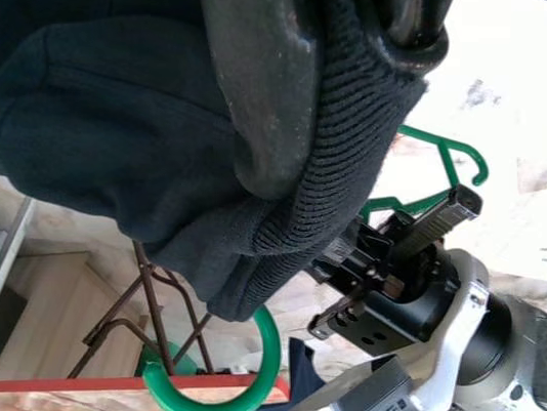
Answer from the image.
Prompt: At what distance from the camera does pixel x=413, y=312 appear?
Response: The depth is 7.2 inches.

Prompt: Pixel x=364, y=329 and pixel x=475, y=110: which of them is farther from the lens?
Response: Pixel x=475, y=110 is the farther one.

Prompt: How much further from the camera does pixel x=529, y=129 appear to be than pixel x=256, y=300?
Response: Pixel x=529, y=129 sits 34.5 inches further back.

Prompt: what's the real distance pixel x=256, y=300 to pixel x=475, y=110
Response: Roughly 40.4 inches.

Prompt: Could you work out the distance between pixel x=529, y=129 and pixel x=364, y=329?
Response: Roughly 41.4 inches.

